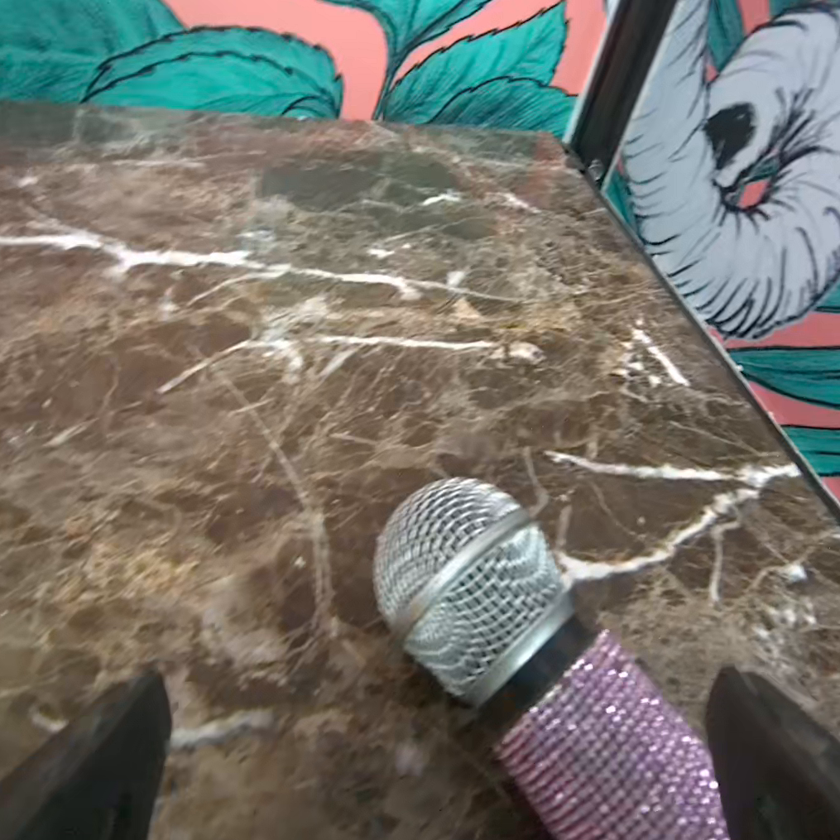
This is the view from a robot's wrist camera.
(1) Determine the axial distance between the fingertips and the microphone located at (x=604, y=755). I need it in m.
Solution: 0.017 metres
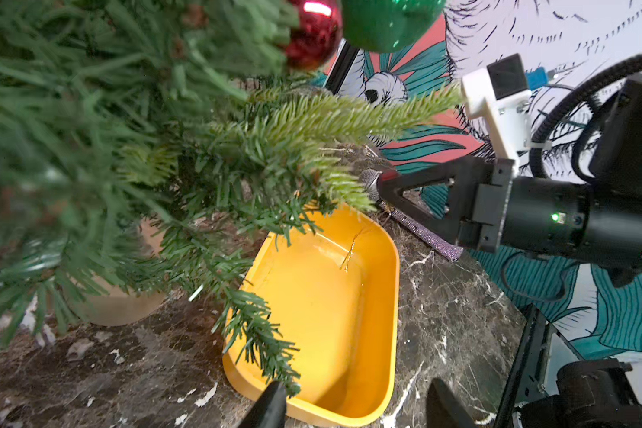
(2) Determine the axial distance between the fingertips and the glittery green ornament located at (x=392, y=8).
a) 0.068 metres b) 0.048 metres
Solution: a) 0.068 metres
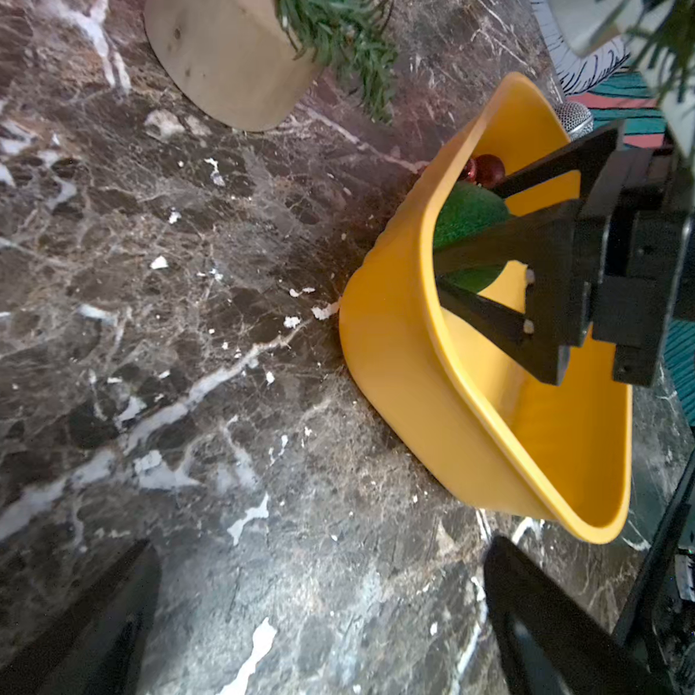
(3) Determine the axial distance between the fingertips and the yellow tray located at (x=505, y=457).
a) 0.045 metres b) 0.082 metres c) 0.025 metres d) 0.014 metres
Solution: a) 0.045 metres
